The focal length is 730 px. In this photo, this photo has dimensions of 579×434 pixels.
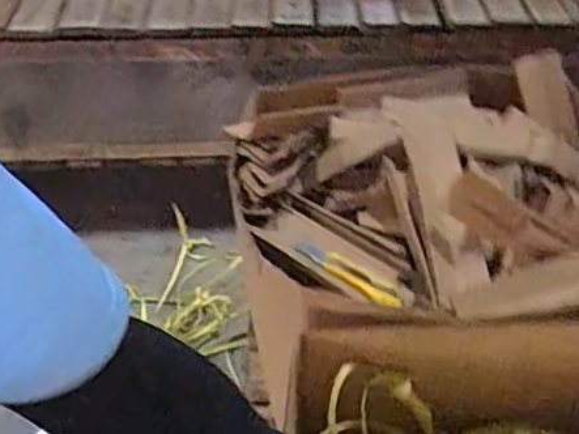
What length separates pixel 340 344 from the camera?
3.274ft

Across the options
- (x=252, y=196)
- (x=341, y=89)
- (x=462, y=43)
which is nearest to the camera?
(x=252, y=196)

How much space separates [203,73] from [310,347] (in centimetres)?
102.1

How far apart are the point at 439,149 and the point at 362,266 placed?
330mm

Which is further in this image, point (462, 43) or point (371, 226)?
point (462, 43)

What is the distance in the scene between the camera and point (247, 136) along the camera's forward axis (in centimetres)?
129.1

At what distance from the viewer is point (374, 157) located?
1.264 meters

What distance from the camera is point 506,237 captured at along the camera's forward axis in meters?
1.147

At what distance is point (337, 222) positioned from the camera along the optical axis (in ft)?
3.906

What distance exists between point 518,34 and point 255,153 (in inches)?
23.17

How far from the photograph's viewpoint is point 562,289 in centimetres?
103.8

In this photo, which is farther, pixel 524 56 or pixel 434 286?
pixel 524 56

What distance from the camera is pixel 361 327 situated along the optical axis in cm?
96.8

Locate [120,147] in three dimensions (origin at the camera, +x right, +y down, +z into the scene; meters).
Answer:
(-0.484, -0.201, 2.120)

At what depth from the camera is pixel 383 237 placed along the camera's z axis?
1140 mm

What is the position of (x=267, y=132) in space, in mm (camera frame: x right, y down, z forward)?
(-41, -155, 1346)

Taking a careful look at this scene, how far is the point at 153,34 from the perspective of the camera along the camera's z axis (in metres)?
1.965

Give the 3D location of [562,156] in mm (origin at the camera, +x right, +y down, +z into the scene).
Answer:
(530, -118, 1396)

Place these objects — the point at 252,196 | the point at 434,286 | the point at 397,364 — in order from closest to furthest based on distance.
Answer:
the point at 397,364, the point at 434,286, the point at 252,196

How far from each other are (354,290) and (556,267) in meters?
0.294

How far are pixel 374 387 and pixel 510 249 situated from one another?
1.051 feet

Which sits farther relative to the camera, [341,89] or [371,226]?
[341,89]

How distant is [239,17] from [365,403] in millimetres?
1166
